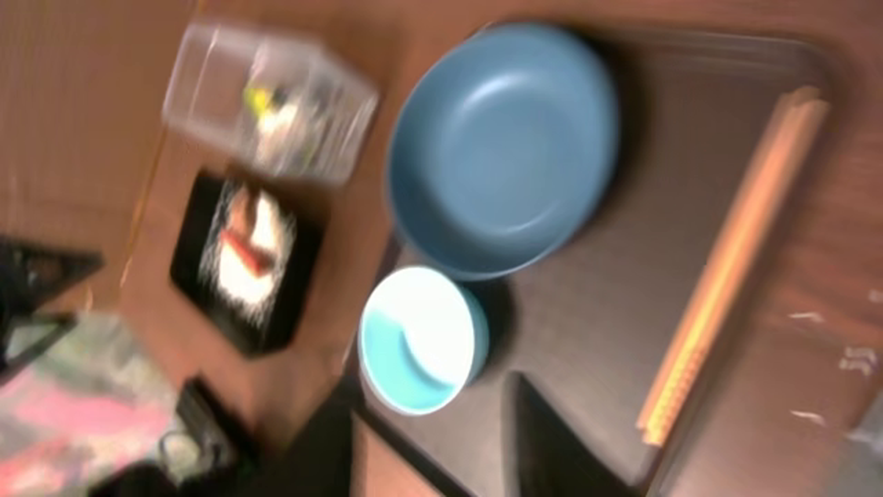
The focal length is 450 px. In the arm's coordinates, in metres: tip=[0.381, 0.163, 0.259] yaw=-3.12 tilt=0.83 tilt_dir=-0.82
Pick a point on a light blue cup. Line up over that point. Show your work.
Light blue cup: at (424, 322)
Where the gripper would land: (664, 346)
Gap right in the image ~ -0.206 m
Gap up in the image ~ 0.013 m
Image right, in the arm's axes = (cos(yaw), sin(yaw)) = (cos(-3.12), sin(-3.12)) = (-1.000, -0.022)
Image up, in the arm's axes = (-sin(yaw), cos(yaw)) = (0.022, -1.000)
Move = gap right * image right + gap up * image up = -0.206 * (-1.000, -0.022) + 0.013 * (0.022, -1.000) = (0.206, -0.008) m
Target = tip + move = (0.381, 0.163) + (0.206, -0.008) = (0.587, 0.155) m
Distance to move = sqrt(0.206**2 + (-0.008)**2) = 0.206 m
Already lined up (within 0.02 m)? 0.206 >= 0.02, so no
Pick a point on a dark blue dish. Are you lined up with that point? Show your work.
Dark blue dish: at (507, 133)
Where the gripper would land: (664, 346)
Gap right in the image ~ -0.113 m
Gap up in the image ~ 0.180 m
Image right, in the arm's axes = (cos(yaw), sin(yaw)) = (cos(-3.12), sin(-3.12)) = (-1.000, -0.022)
Image up, in the arm's axes = (-sin(yaw), cos(yaw)) = (0.022, -1.000)
Move = gap right * image right + gap up * image up = -0.113 * (-1.000, -0.022) + 0.180 * (0.022, -1.000) = (0.117, -0.178) m
Target = tip + move = (0.381, 0.163) + (0.117, -0.178) = (0.498, -0.015) m
Distance to move = sqrt(0.117**2 + (-0.178)**2) = 0.213 m
Lined up (within 0.02 m)? 0.213 >= 0.02, so no
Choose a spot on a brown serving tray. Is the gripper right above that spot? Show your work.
Brown serving tray: at (587, 309)
Where the gripper would land: (664, 346)
Gap right in the image ~ -0.052 m
Gap up in the image ~ 0.025 m
Image right, in the arm's axes = (cos(yaw), sin(yaw)) = (cos(-3.12), sin(-3.12)) = (-1.000, -0.022)
Image up, in the arm's axes = (-sin(yaw), cos(yaw)) = (0.022, -1.000)
Move = gap right * image right + gap up * image up = -0.052 * (-1.000, -0.022) + 0.025 * (0.022, -1.000) = (0.053, -0.024) m
Target = tip + move = (0.381, 0.163) + (0.053, -0.024) = (0.434, 0.139) m
Distance to move = sqrt(0.053**2 + (-0.024)**2) = 0.058 m
Lined up (within 0.02 m)? 0.058 >= 0.02, so no
